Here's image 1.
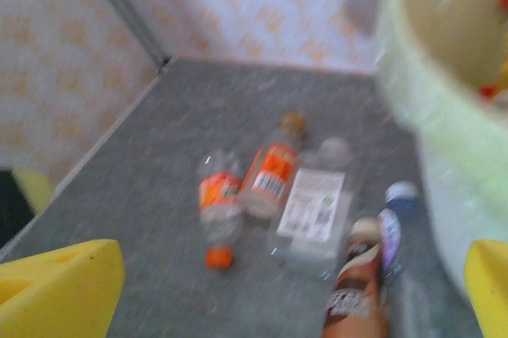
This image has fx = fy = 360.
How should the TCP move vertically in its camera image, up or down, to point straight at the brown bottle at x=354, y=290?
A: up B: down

B

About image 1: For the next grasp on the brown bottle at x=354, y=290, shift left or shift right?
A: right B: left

A

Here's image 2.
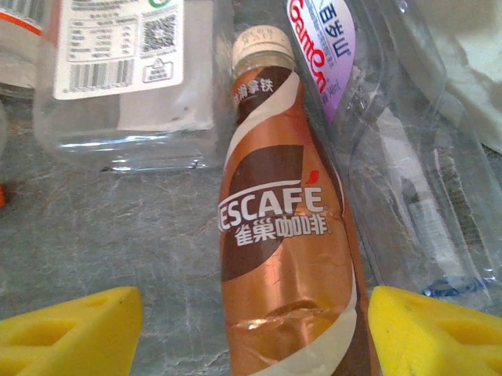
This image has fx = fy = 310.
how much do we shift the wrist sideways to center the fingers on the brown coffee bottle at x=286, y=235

11 mm to the right

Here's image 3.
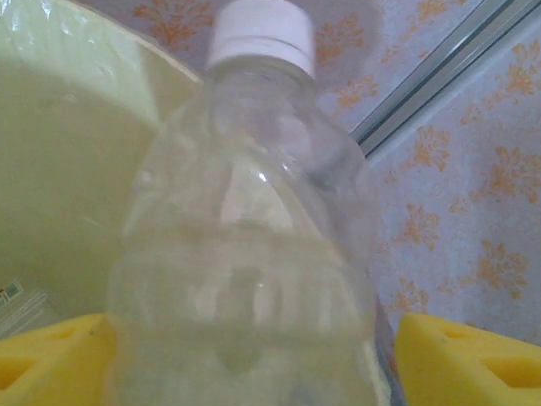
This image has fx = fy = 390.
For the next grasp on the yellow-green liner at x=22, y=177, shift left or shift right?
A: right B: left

B

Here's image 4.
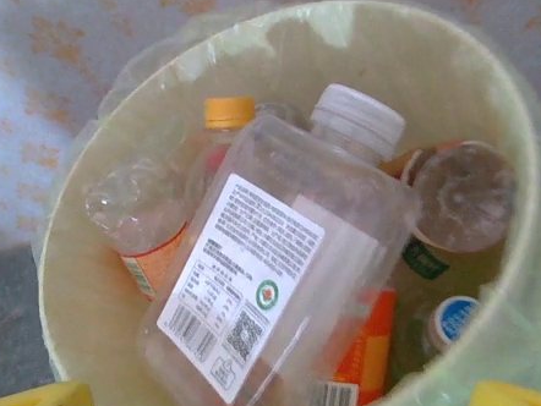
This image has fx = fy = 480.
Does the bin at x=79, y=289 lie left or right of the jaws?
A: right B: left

B

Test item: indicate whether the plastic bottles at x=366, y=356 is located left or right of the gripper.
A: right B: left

A

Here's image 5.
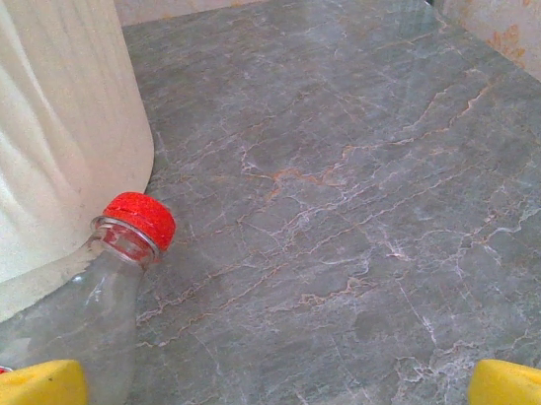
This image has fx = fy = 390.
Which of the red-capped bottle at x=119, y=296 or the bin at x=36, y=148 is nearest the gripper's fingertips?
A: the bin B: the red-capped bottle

B

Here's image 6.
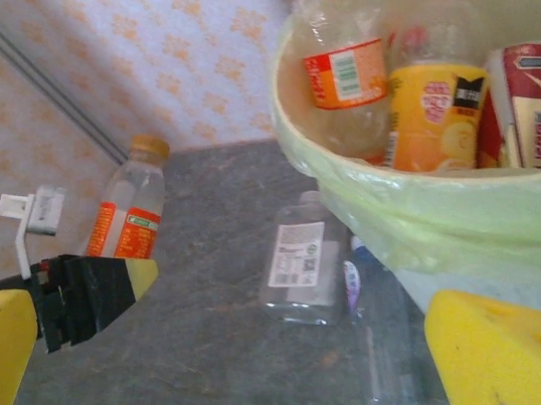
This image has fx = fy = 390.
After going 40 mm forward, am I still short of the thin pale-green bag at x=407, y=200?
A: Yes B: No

A

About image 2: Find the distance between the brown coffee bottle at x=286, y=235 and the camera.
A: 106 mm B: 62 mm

A

